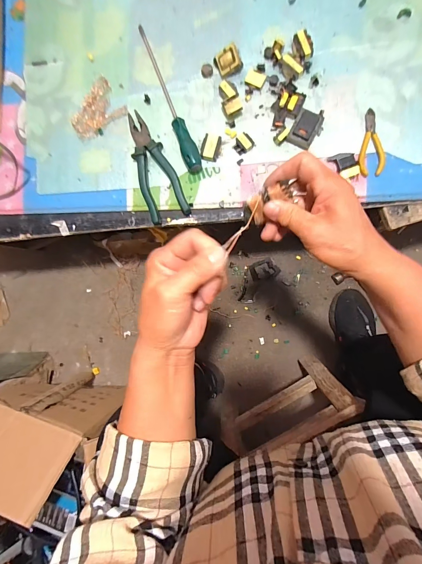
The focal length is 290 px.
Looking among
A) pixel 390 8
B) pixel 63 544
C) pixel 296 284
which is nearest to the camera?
pixel 63 544

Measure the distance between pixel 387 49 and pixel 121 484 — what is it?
695mm

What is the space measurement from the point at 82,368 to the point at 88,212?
1.646 ft

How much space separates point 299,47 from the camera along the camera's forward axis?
48.0cm

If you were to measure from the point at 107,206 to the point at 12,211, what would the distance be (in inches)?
7.37

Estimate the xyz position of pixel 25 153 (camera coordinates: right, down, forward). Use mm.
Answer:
(-352, -245, 554)

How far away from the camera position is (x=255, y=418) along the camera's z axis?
24.56 inches

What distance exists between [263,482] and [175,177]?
44.8 cm

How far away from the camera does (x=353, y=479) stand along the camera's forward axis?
0.724ft

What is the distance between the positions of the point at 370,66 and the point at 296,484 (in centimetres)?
59.6

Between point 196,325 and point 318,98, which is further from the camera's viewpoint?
point 318,98

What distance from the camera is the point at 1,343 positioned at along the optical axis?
0.88 m

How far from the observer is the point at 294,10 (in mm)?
492

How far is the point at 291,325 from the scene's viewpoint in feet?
2.50

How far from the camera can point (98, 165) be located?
537 mm

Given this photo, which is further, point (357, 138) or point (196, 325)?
point (357, 138)

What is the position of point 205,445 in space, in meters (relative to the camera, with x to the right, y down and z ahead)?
(-0.006, 0.166, 0.296)

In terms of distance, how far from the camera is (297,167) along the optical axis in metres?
0.27

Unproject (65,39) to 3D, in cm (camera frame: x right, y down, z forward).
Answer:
(-27.6, -45.9, 55.2)

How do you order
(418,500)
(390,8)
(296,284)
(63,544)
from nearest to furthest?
1. (418,500)
2. (63,544)
3. (390,8)
4. (296,284)

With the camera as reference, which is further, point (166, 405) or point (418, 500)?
point (166, 405)

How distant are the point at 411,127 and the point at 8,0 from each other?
2.565 feet

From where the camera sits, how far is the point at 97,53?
0.54m
